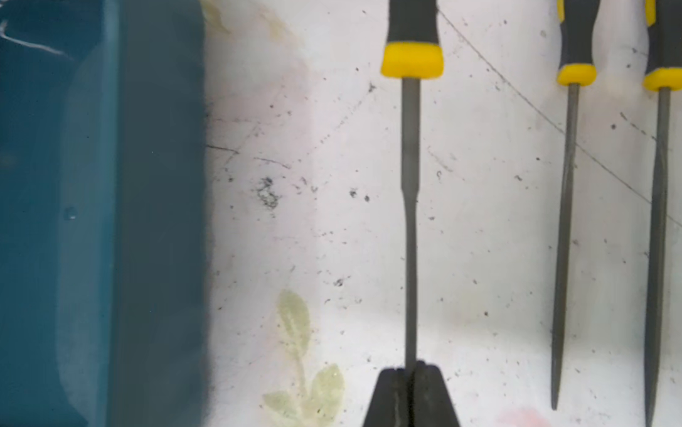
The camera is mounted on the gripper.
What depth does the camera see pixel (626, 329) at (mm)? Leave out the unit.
149
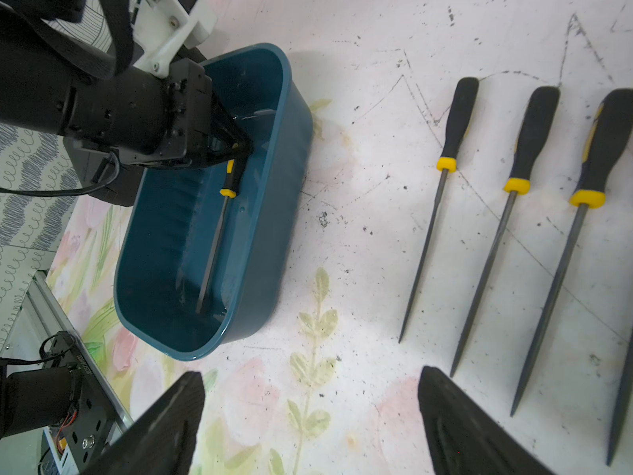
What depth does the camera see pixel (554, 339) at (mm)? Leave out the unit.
152
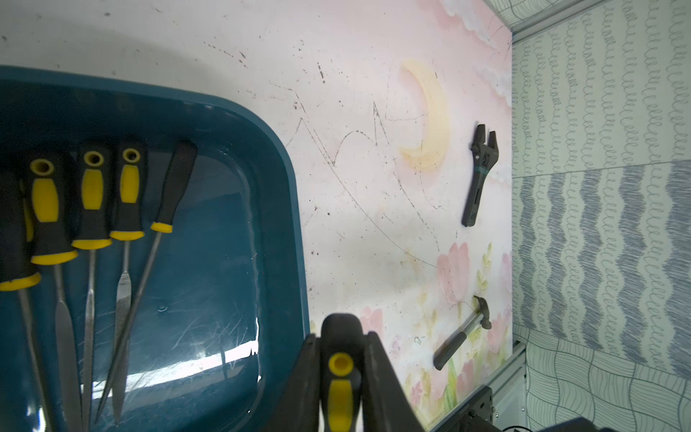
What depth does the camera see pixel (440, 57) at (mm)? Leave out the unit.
396
